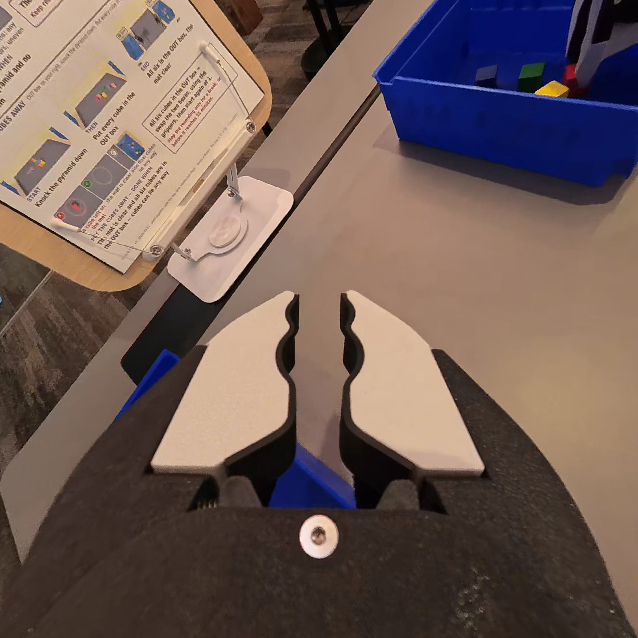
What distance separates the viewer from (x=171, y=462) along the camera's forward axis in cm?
6.4

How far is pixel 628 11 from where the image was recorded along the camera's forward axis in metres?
0.290

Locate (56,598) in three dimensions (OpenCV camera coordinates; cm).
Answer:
(-3.8, 4.0, 4.6)

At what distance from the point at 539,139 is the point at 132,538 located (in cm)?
44.0

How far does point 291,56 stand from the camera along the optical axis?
6.962 ft

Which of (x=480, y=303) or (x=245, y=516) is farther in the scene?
(x=480, y=303)

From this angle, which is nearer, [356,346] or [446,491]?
[446,491]

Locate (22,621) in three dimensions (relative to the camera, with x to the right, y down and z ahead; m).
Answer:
(-0.041, 0.041, 0.044)

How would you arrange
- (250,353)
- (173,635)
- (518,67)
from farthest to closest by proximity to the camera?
1. (518,67)
2. (250,353)
3. (173,635)

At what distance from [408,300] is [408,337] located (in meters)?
0.286

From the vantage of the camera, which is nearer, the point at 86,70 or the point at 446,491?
the point at 446,491

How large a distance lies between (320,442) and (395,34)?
71.3cm

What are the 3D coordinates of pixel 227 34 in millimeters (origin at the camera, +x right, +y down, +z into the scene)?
(-107, -330, 366)

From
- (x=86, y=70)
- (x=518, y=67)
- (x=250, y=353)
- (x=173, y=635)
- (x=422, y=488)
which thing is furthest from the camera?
(x=518, y=67)

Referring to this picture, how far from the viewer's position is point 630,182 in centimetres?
32.7

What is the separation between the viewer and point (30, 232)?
0.317m

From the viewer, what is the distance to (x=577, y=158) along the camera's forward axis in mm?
319

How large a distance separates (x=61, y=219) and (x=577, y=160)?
533 mm

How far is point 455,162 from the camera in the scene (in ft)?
1.384

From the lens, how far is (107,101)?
12.66 inches

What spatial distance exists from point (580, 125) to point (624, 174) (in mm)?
83

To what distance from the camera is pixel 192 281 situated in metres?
0.529

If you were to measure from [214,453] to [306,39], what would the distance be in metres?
2.822
